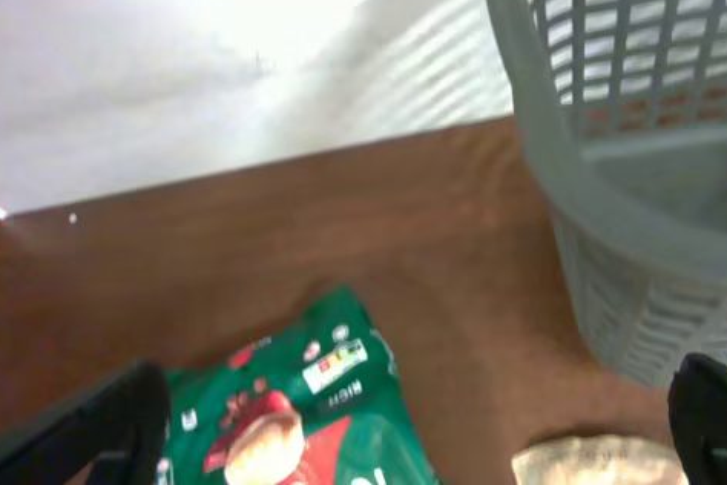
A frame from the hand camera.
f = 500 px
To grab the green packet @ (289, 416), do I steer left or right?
left

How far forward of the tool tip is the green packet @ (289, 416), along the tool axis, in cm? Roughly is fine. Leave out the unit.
18

